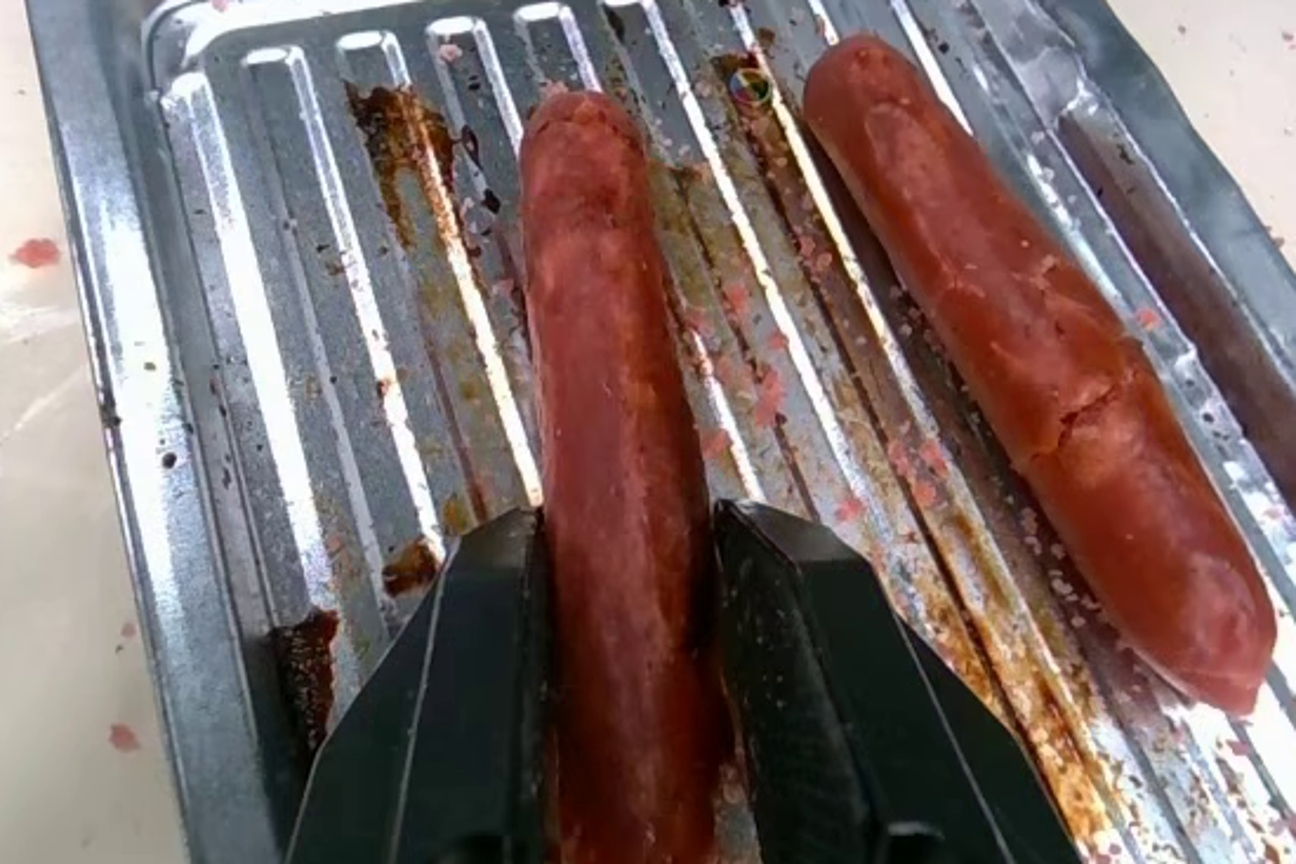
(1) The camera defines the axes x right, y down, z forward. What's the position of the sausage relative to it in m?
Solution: (0.059, -0.007, 0.114)
